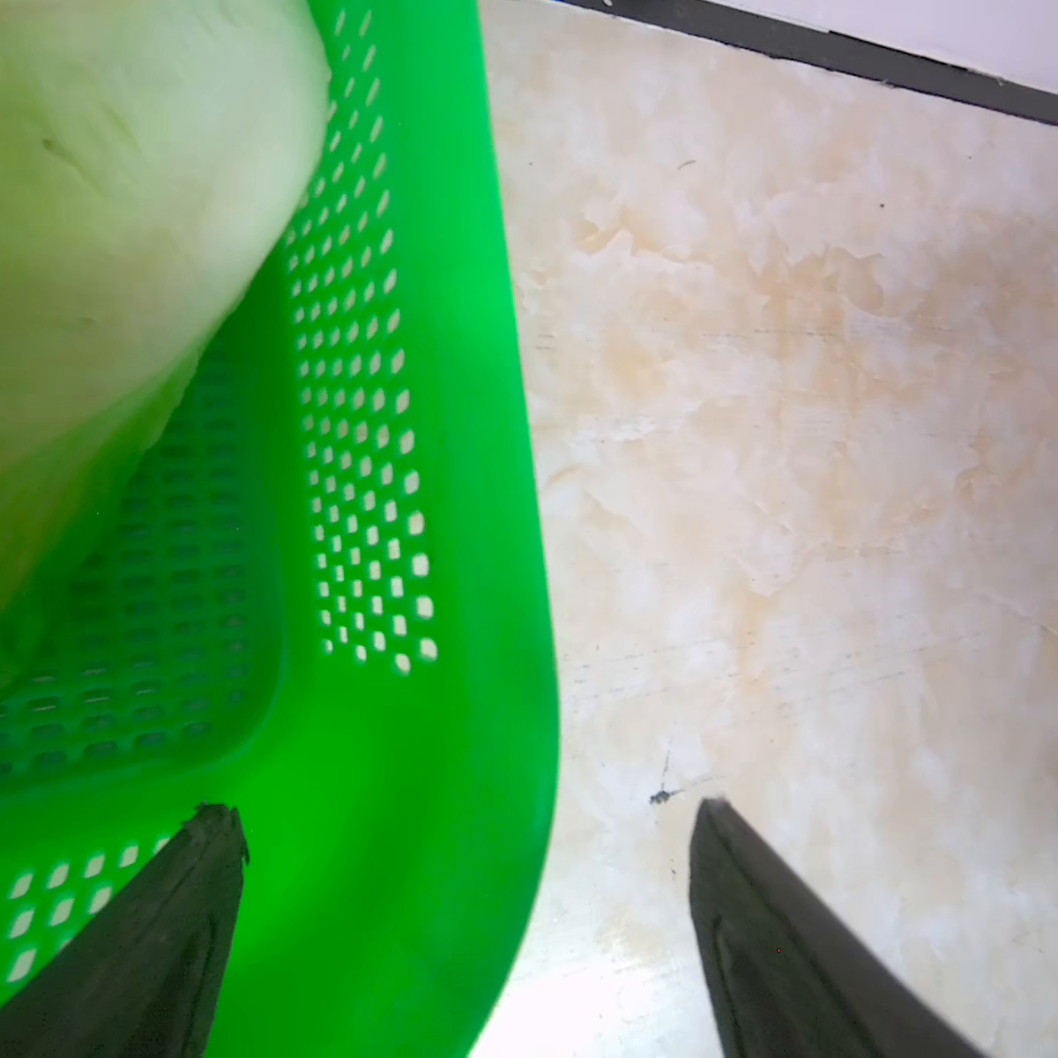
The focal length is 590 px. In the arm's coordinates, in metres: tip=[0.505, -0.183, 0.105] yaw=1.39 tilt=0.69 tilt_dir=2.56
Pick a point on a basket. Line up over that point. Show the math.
Basket: at (295, 663)
Where the gripper would land: (450, 838)
Gap right in the image ≈ -0.021 m
Gap up in the image ≈ 0.021 m
Image right, in the arm's axes = (cos(yaw), sin(yaw)) = (cos(1.39), sin(1.39)) = (0.180, 0.984)
Image up, in the arm's axes = (-sin(yaw), cos(yaw)) = (-0.984, 0.180)
Move = gap right × image right + gap up × image up = -0.021 × (0.180, 0.984) + 0.021 × (-0.984, 0.180) = (-0.024, -0.017) m
New position = tip + move = (0.505, -0.183) + (-0.024, -0.017) = (0.481, -0.200) m
Distance to move = √((-0.024)² + (-0.017)²) = 0.029 m
Lined up before the move (within 0.02 m)? 0.029 ≥ 0.02, so no
